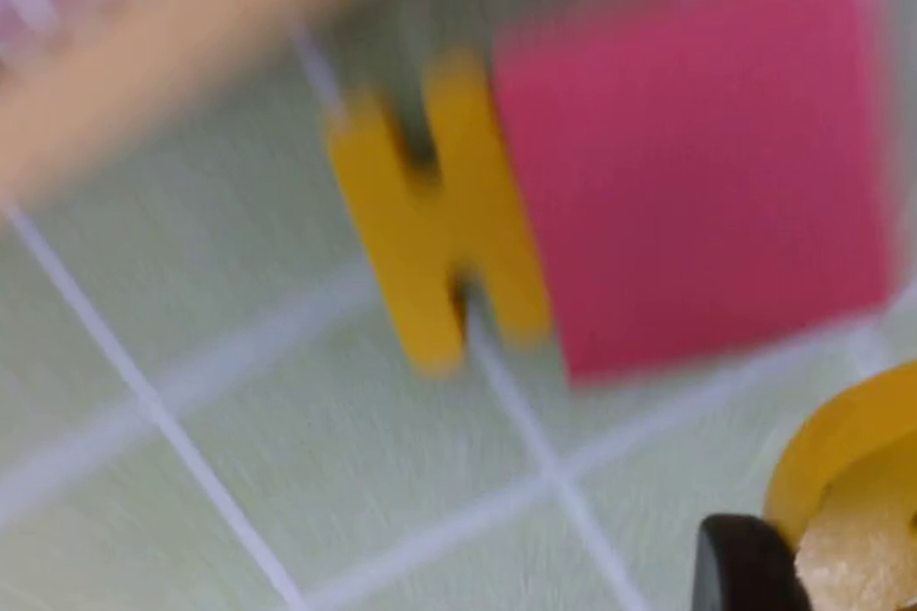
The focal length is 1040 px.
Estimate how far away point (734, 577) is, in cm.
9.8
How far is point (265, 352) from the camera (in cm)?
17.0
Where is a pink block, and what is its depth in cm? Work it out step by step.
Pixel: (696, 138)
Opposite edges: (527, 208), (880, 120)
Size in the image = sqrt((880 - 527)^2 + (208 - 120)^2) = 364 px
True size ≈ 4.1 cm
Depth = focal length * true size / size in the image = 1040 * 4.1 / 364 = 11.7 cm
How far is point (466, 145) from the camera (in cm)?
13.9
